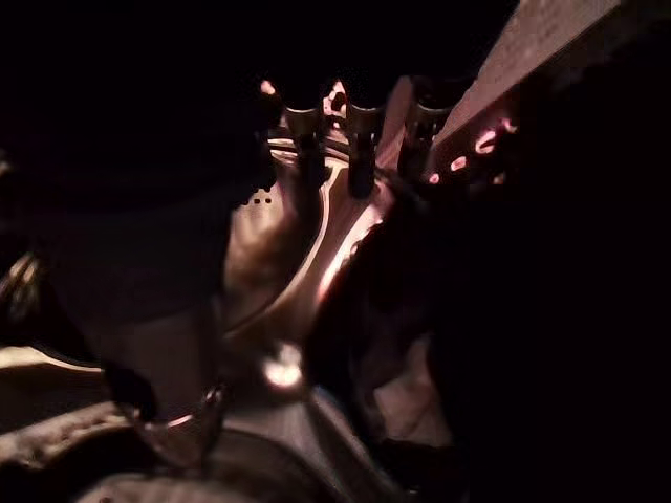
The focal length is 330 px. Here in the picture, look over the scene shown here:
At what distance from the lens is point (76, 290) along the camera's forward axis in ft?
0.228

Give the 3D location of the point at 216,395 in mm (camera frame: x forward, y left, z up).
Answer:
(101, 32, -39)

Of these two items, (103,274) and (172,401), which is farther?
(172,401)

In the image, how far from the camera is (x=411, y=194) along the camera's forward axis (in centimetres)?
15.3

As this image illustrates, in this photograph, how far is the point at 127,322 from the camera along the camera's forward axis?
2.99 inches

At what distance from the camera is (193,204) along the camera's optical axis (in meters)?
0.063

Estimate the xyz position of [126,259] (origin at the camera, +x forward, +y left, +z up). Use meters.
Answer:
(0.066, 0.038, 0.002)

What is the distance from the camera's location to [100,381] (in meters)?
0.146

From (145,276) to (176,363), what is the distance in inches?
1.16

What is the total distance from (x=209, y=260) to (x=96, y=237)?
21 millimetres

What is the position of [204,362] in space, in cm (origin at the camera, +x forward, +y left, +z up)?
(9.1, 3.2, -2.6)

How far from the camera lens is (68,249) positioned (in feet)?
0.206

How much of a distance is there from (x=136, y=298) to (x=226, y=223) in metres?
0.026

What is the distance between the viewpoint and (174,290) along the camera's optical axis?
74 mm

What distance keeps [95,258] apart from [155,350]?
2.9 centimetres

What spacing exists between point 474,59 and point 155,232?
0.073 metres

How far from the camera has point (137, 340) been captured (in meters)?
0.080

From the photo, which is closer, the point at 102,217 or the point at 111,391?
the point at 102,217

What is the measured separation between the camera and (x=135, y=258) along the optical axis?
0.216 feet

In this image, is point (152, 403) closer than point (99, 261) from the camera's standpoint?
No
